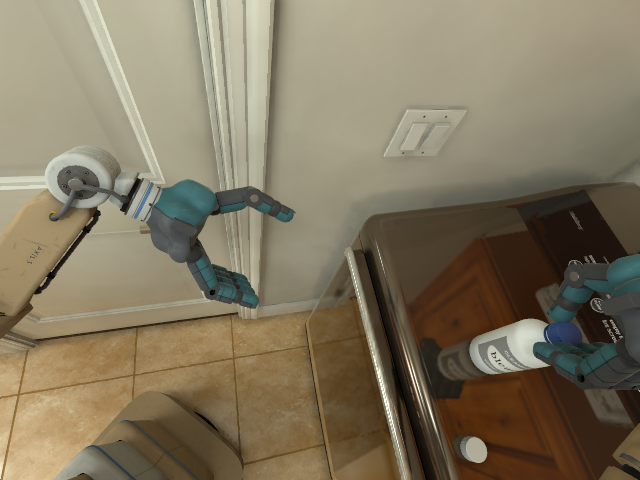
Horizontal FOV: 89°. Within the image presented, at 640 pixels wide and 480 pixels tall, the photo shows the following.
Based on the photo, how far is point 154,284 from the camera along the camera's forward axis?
1103 millimetres

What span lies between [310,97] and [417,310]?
447mm

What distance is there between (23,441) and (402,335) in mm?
1533

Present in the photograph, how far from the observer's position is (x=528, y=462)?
1.793 ft

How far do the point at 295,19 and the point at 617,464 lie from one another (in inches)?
34.48

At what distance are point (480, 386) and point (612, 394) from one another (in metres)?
0.261

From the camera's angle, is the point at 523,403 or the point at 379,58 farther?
the point at 523,403

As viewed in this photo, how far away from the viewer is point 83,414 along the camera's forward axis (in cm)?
129.7

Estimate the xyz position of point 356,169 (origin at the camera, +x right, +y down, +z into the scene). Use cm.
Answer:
(8.0, -15.5, 70.8)

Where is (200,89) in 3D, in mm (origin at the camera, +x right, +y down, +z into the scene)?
(-182, -229, 491)

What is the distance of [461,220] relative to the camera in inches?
30.09

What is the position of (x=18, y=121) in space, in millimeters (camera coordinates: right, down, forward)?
(-453, -178, 485)

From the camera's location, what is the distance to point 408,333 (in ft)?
2.059

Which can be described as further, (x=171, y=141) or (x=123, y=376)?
(x=123, y=376)

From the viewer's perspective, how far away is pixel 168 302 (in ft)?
4.288

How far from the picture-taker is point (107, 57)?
431mm

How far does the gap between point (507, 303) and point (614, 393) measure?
9.41 inches

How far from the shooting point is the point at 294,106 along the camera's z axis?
20.77 inches

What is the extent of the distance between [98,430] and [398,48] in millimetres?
1650

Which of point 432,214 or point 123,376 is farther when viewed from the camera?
point 123,376

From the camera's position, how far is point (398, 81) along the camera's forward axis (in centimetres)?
52.2

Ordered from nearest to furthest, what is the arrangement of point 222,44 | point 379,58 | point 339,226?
point 222,44
point 379,58
point 339,226

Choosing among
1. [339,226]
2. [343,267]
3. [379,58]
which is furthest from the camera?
[339,226]
